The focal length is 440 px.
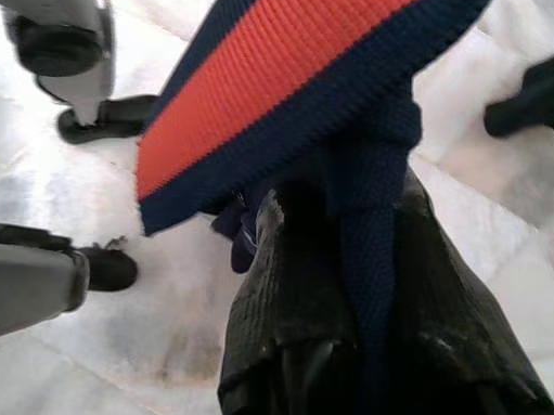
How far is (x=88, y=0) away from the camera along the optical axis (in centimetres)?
35.0

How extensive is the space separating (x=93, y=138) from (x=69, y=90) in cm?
24.3

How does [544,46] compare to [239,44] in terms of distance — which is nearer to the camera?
[239,44]

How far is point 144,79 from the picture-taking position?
0.74 m

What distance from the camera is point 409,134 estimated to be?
2.54 inches

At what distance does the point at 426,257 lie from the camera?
6.0cm

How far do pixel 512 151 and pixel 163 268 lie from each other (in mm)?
682

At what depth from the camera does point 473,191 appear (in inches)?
32.25

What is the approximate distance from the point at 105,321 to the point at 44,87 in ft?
1.30

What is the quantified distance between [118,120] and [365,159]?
26.46 inches

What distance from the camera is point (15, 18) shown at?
34.7 cm

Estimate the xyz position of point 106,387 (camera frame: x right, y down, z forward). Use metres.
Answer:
(-0.266, 0.281, 0.682)

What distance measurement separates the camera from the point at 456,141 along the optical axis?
828 mm

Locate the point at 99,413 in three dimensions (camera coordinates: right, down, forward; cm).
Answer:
(-27.6, 32.0, 67.8)

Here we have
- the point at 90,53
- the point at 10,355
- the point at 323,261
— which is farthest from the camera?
the point at 10,355

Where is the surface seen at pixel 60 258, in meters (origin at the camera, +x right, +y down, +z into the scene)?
(-0.187, 0.044, 0.374)

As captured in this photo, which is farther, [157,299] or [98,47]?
[157,299]

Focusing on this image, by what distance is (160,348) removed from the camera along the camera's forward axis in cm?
70.4

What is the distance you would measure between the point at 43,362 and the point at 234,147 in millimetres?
739

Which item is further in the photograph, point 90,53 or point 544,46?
point 544,46

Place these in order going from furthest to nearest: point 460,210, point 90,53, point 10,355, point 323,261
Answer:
point 460,210, point 10,355, point 90,53, point 323,261

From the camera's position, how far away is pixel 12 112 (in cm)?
69.3

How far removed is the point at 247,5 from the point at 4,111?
0.77m
